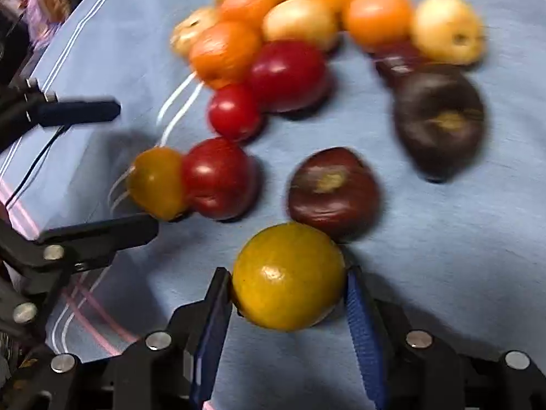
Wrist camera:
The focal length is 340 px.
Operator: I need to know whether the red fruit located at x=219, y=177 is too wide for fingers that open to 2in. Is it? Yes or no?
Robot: no
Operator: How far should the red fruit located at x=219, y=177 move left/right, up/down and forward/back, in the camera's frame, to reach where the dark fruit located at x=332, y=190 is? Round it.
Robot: right by 2in, then down by 0in, then back by 1in
